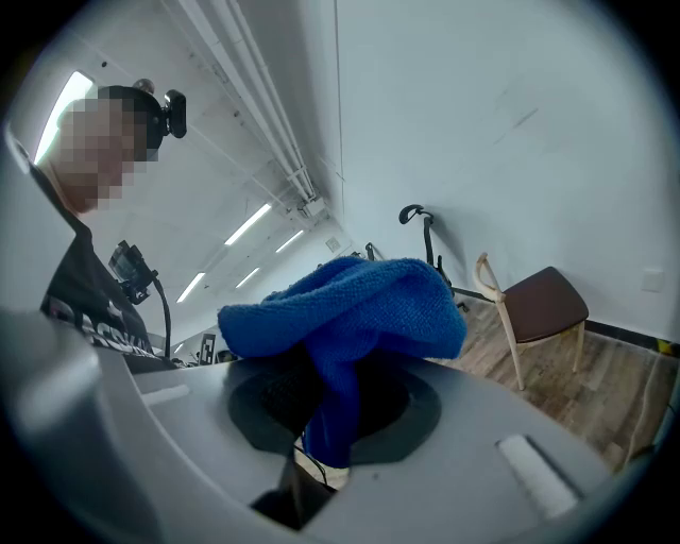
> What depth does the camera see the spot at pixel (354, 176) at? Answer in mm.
1997 mm
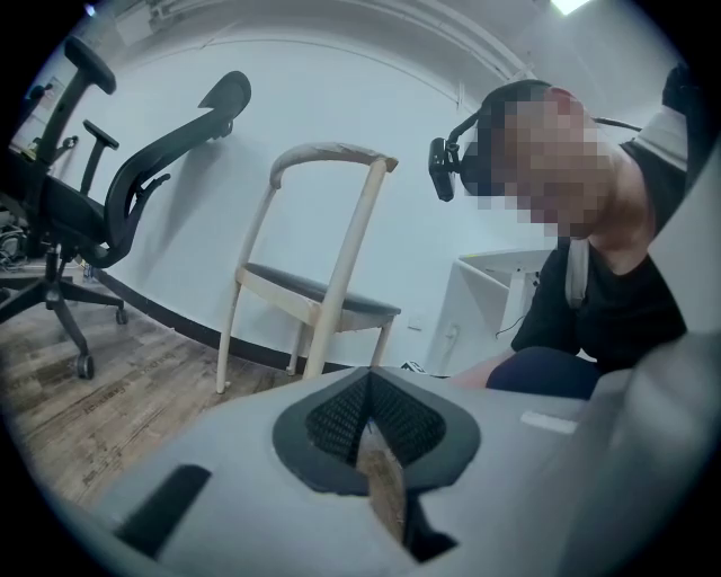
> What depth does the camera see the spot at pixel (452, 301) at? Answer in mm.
887 mm
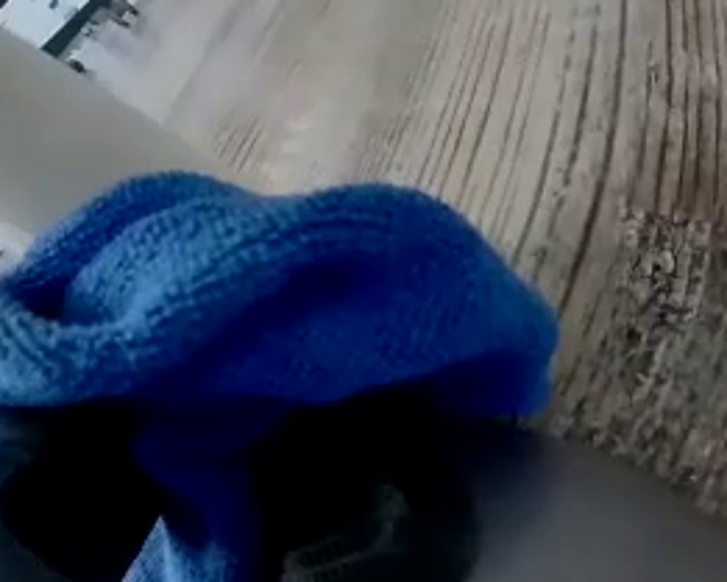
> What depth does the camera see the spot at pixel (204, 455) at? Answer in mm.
89 mm
